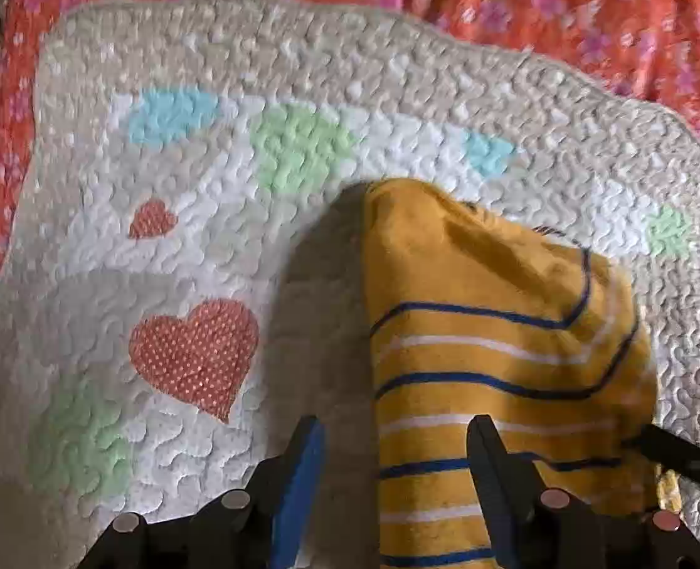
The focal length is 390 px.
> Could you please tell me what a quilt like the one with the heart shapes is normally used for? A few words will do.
Covering a bed for warmth
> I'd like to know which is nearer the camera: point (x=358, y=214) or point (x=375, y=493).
Point (x=375, y=493).
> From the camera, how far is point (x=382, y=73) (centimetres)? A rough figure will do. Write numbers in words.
Thirty-one centimetres.
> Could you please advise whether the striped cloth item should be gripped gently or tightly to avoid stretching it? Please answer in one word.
Gently
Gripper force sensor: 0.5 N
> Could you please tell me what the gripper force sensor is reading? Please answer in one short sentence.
The gripper force sensor reads 0.5 N.
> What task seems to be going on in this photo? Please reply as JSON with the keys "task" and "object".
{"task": "handling or folding fabric", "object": "yellow striped cloth item"}
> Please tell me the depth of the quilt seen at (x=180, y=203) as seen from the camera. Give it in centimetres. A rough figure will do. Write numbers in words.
Thirty-two centimetres.
